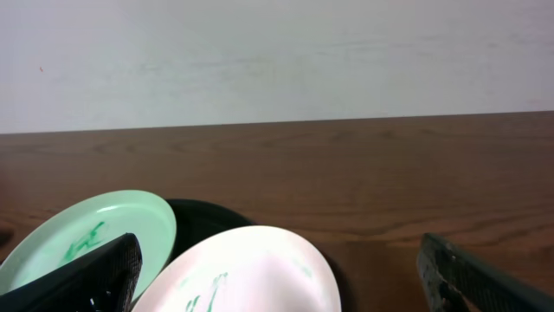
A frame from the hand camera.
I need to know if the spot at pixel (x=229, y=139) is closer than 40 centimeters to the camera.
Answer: no
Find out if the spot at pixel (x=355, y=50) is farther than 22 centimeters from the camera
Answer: yes
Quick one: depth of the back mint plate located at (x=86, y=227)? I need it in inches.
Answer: 14.1
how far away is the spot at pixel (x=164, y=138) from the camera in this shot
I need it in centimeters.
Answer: 70.8
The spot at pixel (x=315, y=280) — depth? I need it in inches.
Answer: 9.8
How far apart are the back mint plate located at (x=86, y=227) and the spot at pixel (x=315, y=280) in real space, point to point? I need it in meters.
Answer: 0.300
